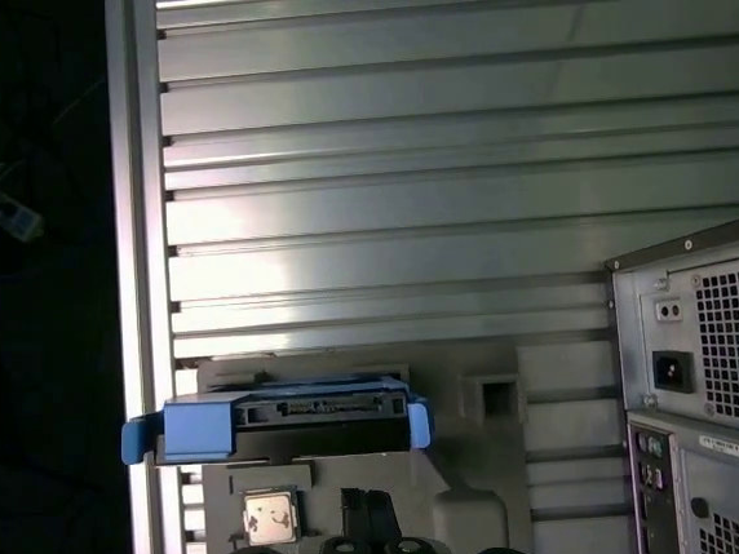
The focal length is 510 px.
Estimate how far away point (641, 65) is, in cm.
35.5
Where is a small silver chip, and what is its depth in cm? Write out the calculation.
Location: (270, 515)
Edges: (244, 521), (295, 516)
Size in the image = √((295 − 244)² + (521 − 516)²) = 51 px
True size ≈ 3.3 cm
Distance from the camera = focal length × true size ÷ size in the image = 510 × 3.3 ÷ 51 = 33.0 cm
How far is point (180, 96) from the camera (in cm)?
36.4
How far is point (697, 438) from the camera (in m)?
0.266
